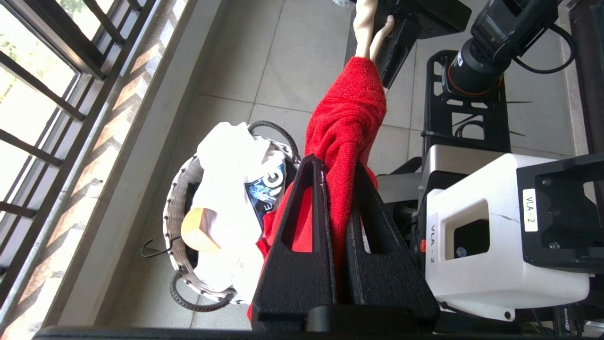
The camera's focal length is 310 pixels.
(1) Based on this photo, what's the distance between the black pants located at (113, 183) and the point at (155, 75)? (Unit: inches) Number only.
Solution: black pants not found
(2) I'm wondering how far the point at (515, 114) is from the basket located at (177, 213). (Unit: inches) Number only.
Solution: 50.8
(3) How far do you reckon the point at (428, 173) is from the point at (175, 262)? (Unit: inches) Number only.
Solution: 22.1
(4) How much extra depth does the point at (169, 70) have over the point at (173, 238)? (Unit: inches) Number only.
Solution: 13.7
